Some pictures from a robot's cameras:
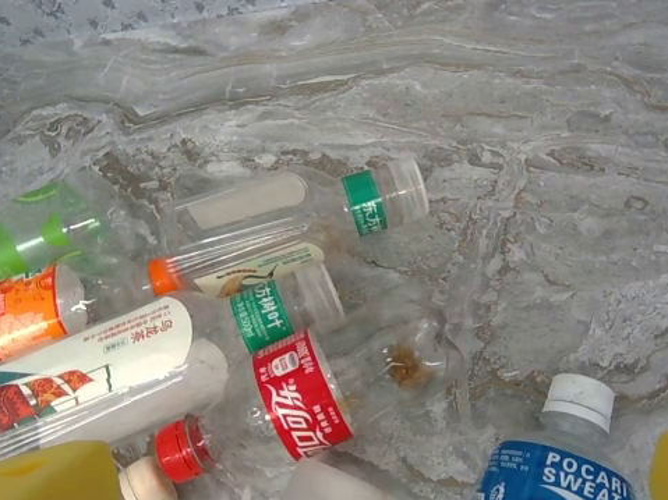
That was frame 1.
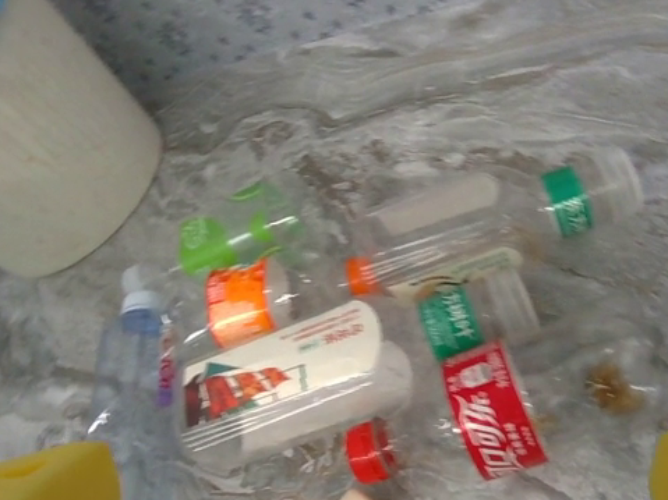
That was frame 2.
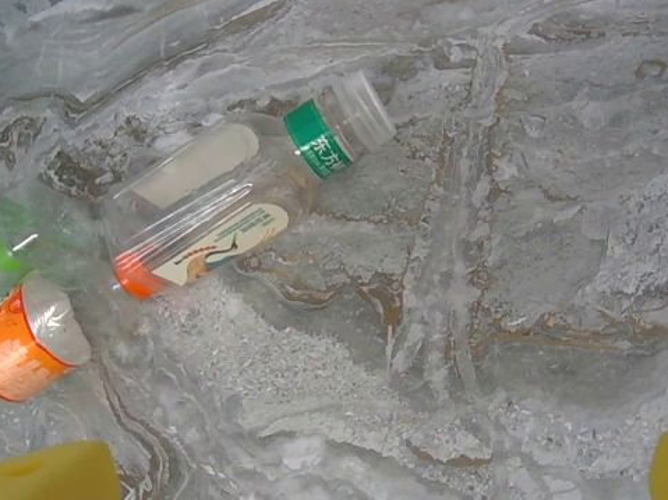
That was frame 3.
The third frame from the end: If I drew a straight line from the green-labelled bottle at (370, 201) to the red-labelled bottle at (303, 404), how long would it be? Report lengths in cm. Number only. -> 12.9
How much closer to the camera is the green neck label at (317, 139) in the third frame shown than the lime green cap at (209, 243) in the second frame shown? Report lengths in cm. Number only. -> 10.7
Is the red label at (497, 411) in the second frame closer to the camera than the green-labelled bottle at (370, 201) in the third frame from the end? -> Yes.
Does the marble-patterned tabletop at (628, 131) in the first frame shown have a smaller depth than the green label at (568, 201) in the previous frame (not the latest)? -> No.
